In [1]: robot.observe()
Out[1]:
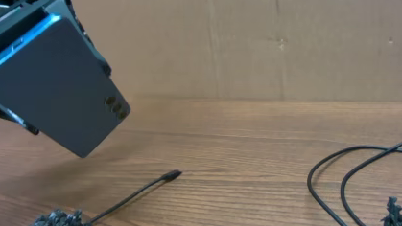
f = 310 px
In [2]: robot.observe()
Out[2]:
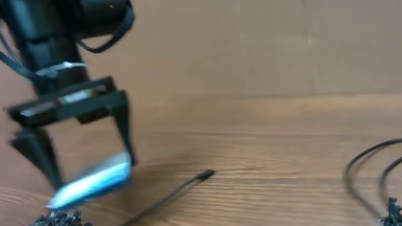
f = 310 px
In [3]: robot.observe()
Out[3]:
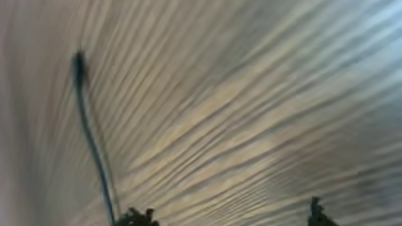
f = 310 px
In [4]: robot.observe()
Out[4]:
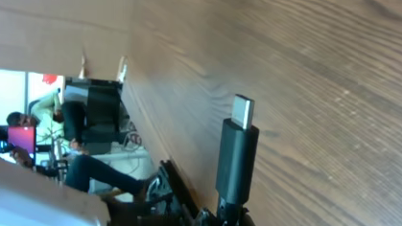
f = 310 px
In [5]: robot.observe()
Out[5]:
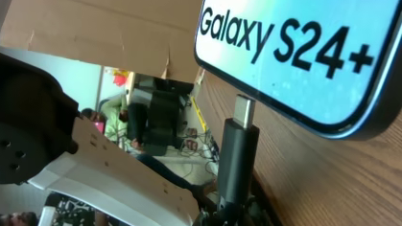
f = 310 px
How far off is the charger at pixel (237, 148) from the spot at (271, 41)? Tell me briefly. Somewhere around 1.3 inches.
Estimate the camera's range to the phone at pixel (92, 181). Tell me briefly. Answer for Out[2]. Somewhere near 12.1 inches.
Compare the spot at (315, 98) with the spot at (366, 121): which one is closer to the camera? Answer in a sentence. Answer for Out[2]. It looks like the spot at (366, 121) is nearer.
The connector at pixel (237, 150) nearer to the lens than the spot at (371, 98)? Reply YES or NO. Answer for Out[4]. YES
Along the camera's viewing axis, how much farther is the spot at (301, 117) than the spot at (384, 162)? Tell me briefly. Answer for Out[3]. 0.8 inches.
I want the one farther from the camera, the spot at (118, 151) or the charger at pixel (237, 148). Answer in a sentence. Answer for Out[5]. The spot at (118, 151) sits farther back.
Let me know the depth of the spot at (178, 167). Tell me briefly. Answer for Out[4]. 22.2 inches or so.
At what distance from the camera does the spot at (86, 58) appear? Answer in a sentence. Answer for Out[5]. I'd estimate 31.4 inches.
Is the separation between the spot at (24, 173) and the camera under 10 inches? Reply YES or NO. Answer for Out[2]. NO
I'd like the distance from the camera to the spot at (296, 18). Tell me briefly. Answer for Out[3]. About 5.2 inches from the camera.
